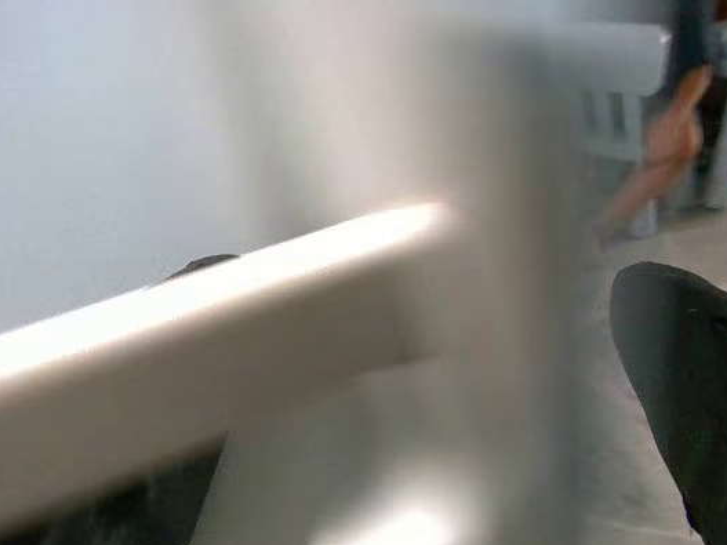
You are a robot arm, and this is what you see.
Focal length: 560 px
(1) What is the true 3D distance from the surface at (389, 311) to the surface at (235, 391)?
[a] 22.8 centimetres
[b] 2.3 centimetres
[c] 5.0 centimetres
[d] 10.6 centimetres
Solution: b
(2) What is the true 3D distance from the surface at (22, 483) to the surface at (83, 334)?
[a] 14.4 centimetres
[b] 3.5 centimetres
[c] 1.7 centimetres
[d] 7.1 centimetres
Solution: c
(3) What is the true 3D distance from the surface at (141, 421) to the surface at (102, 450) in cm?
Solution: 0.5 centimetres
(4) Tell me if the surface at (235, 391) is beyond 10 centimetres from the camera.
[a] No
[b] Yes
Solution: a
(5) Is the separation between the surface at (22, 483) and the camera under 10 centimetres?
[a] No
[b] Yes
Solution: b
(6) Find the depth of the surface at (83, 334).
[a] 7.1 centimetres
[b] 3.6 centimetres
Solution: a
